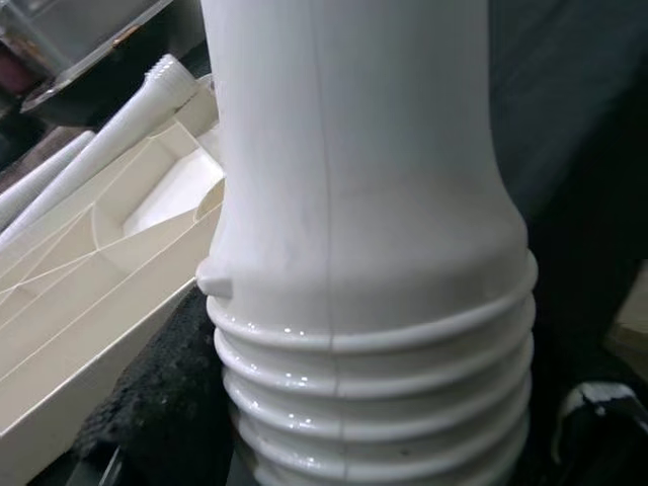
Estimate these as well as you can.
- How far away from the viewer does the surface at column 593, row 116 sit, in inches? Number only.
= 7.5
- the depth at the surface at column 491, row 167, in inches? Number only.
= 2.5
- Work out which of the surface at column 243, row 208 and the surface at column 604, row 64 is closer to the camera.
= surface at column 243, row 208
